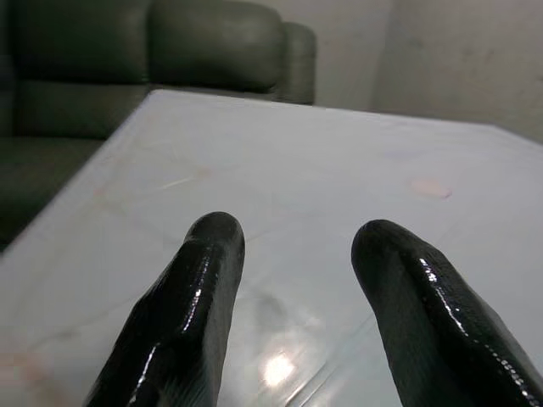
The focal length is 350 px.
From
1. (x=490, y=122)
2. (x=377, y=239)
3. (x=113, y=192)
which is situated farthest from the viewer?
(x=490, y=122)

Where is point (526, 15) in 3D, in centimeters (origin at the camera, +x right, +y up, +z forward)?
(62.7, 47.0, 86.6)

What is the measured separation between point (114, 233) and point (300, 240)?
0.14 metres

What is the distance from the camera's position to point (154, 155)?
39.1cm

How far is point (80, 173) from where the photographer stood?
33.0 centimetres

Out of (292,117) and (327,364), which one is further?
(292,117)

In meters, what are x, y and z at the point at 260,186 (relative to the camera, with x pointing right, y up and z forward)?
(-0.017, 0.016, 0.354)

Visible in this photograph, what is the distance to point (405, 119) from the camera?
0.77 m

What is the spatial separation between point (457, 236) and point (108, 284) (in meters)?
0.29

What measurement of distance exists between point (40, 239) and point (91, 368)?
12.0 centimetres

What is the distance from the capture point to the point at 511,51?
0.90 m

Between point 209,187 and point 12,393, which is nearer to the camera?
point 12,393

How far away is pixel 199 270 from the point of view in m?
0.07

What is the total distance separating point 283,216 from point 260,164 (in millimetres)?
121

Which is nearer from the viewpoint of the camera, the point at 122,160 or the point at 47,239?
the point at 47,239

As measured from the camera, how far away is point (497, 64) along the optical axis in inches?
36.82

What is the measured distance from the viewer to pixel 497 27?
943 mm

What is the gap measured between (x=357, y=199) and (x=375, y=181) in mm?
66

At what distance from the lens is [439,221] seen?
339mm

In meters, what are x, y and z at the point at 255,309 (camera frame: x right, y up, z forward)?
(-0.013, -0.063, 0.204)

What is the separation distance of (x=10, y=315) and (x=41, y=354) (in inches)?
1.38

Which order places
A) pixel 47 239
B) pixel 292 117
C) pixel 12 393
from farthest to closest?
pixel 292 117 > pixel 47 239 > pixel 12 393

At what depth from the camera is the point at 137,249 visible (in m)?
0.24
